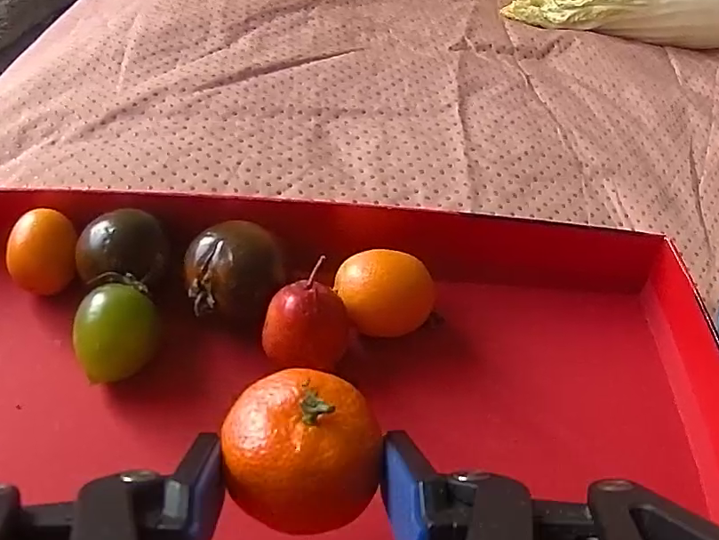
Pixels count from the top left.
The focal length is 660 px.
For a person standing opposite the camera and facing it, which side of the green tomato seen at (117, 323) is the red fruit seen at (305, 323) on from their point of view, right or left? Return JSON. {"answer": "left"}
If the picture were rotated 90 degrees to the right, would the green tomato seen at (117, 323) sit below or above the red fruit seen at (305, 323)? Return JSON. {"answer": "above"}
